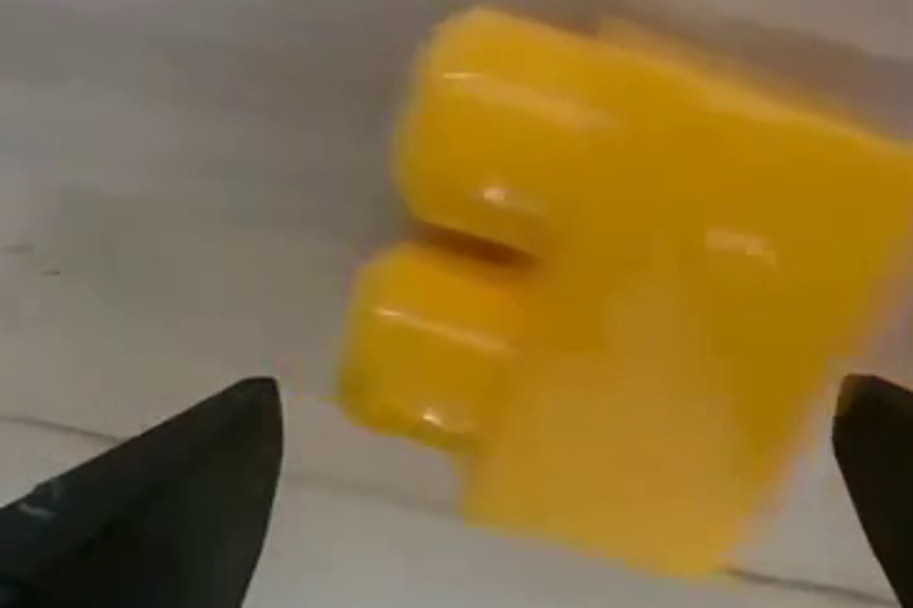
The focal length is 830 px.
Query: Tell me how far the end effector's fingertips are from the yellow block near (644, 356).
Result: 16 mm
